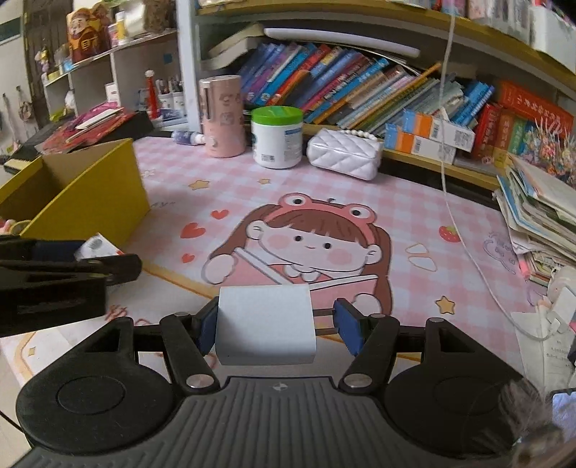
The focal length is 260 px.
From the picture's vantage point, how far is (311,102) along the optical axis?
52.4 cm

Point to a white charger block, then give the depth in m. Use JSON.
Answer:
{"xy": [265, 322], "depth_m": 0.118}

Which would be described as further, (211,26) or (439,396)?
(211,26)

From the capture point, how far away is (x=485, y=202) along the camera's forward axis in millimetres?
410

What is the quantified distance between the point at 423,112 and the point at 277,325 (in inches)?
20.09

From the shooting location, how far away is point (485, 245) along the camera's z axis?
1.015 feet

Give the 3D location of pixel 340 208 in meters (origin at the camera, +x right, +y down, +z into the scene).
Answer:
(0.088, -0.042, 0.371)

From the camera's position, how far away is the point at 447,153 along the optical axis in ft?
1.360

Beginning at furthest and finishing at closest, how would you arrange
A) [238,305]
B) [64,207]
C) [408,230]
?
1. [408,230]
2. [64,207]
3. [238,305]

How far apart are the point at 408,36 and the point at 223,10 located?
15.01 inches

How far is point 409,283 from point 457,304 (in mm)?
62

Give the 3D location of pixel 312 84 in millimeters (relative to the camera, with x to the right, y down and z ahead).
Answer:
(73, -328, 499)

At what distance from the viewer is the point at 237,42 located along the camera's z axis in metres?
0.461

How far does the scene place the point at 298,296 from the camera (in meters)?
0.127

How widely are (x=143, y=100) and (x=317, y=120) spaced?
25.07 inches

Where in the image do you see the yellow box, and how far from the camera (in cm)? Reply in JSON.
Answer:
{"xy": [94, 191], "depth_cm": 24.7}

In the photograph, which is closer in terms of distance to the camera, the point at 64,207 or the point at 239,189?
the point at 64,207

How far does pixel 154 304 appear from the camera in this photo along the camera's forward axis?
0.247m

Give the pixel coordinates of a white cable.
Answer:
[459, 234]

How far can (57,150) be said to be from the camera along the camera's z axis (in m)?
0.522
